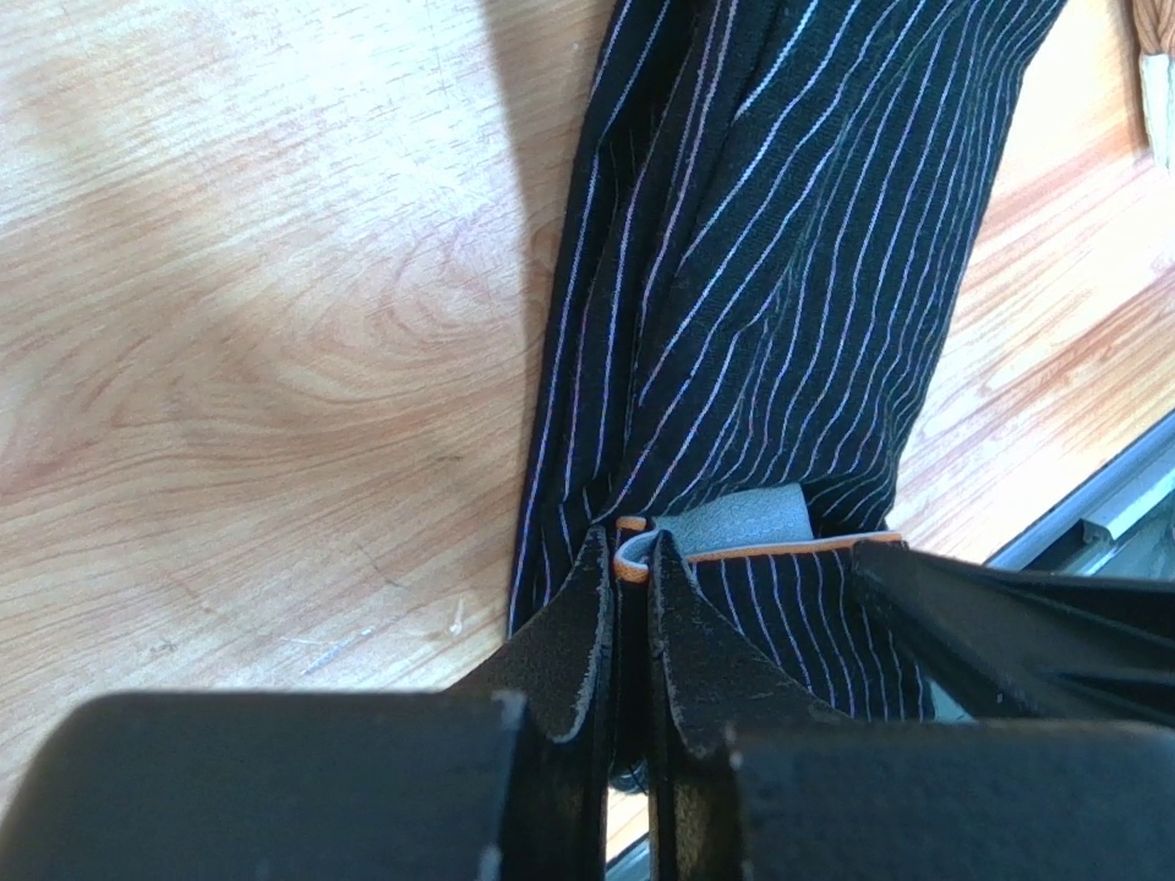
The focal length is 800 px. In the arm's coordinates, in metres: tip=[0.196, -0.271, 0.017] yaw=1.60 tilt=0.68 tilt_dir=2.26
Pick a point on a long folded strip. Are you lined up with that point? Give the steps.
Long folded strip: at (763, 277)
Going straight down, the gripper lands at: (599, 517)
Offset right in the image ≈ 0.025 m
Offset up in the image ≈ 0.048 m
Image right, in the arm's axes = (cos(yaw), sin(yaw)) = (cos(1.60), sin(1.60)) = (-0.029, 1.000)
Image up, in the arm's axes = (-sin(yaw), cos(yaw)) = (-1.000, -0.029)
Move = offset right · image right + offset up · image up = 0.025 · (-0.029, 1.000) + 0.048 · (-1.000, -0.029) = (-0.049, 0.024) m
New position = tip + move = (0.196, -0.271) + (-0.049, 0.024) = (0.147, -0.247) m
Distance to move = √((-0.049)² + 0.024²) = 0.055 m
Lined up (within 0.02 m)? 0.055 ≥ 0.02, so no
